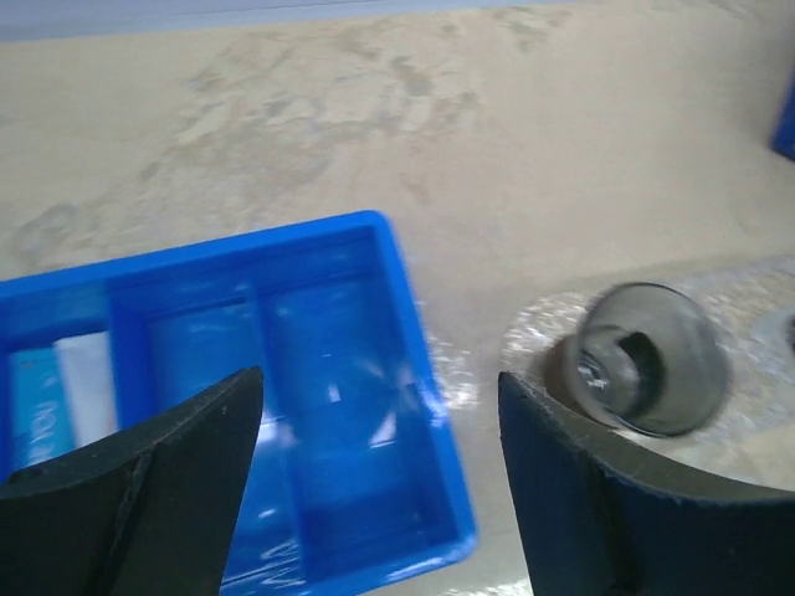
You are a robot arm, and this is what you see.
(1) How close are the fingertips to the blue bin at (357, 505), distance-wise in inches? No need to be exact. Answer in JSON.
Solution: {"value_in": 8}
